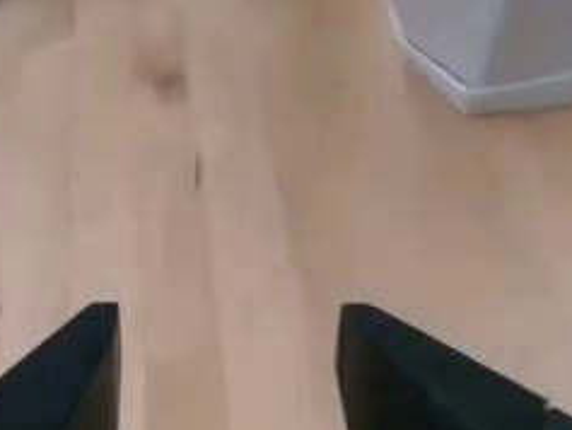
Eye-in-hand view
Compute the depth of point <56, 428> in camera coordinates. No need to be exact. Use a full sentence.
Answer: In this image, the depth of point <56, 428> is roughly 0.07 m.
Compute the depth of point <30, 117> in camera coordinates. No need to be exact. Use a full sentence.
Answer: In this image, the depth of point <30, 117> is roughly 0.58 m.
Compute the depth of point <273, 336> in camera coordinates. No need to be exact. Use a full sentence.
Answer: In this image, the depth of point <273, 336> is roughly 0.43 m.
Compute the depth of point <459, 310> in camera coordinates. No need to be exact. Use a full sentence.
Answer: In this image, the depth of point <459, 310> is roughly 0.41 m.
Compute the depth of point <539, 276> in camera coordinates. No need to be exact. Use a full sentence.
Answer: In this image, the depth of point <539, 276> is roughly 0.41 m.
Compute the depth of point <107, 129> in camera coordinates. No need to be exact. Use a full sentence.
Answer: In this image, the depth of point <107, 129> is roughly 0.55 m.
